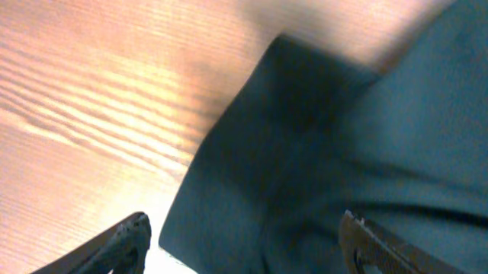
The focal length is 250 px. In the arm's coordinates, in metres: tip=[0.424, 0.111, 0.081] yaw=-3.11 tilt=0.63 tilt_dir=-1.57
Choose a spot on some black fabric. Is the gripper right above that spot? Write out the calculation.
Black fabric: at (334, 139)
Spot straight below the gripper: (242, 202)
Offset right in the image ≈ 0.071 m
Offset up in the image ≈ 0.048 m
Image right, in the arm's axes = (cos(yaw), sin(yaw)) = (cos(-3.11), sin(-3.11)) = (-1.000, -0.032)
Image up, in the arm's axes = (-sin(yaw), cos(yaw)) = (0.032, -1.000)
Move = offset right * image right + offset up * image up = 0.071 * (-1.000, -0.032) + 0.048 * (0.032, -1.000) = (-0.069, -0.050) m
Target = tip + move = (0.424, 0.111) + (-0.069, -0.050) = (0.355, 0.061) m
Distance to move = sqrt((-0.069)^2 + (-0.050)^2) = 0.085 m
Lined up (within 0.02 m)? 0.085 >= 0.02, so no
